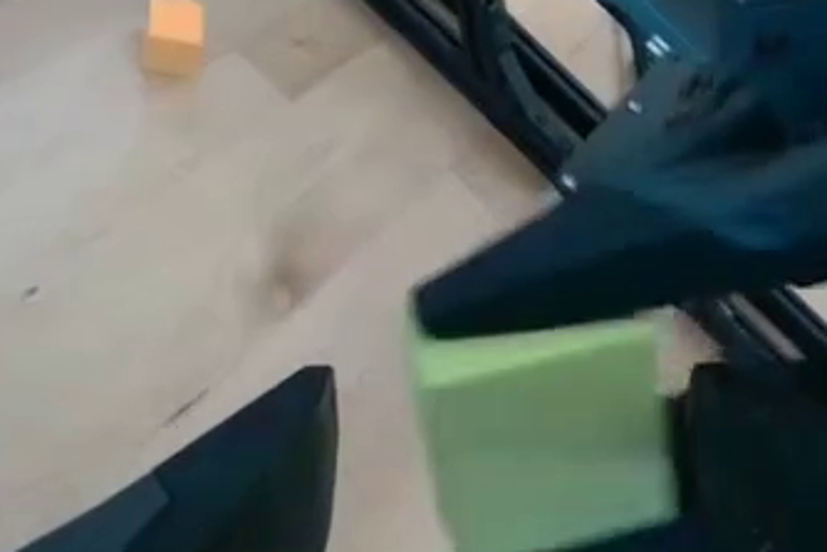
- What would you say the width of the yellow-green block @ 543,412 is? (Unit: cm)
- 3.3 cm
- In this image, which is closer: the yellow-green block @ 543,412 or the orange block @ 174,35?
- The yellow-green block
